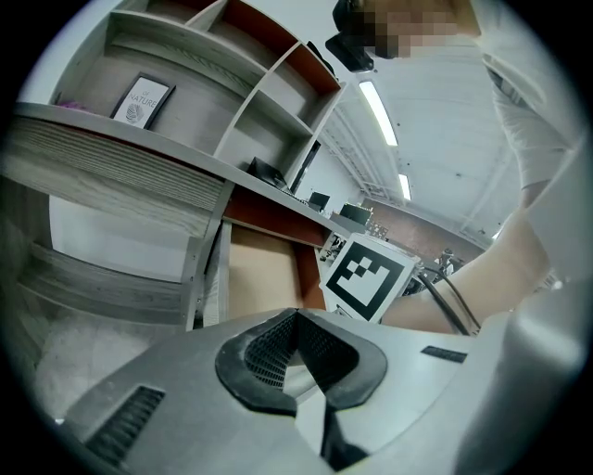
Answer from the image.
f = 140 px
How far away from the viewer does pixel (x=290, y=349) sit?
9.2 centimeters
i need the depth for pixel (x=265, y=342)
7.1 centimeters
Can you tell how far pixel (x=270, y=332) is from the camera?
7.5 centimeters
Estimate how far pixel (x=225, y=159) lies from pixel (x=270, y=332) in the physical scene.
55.7 centimeters
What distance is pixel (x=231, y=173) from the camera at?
10.1 centimeters
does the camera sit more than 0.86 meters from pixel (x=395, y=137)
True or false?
true
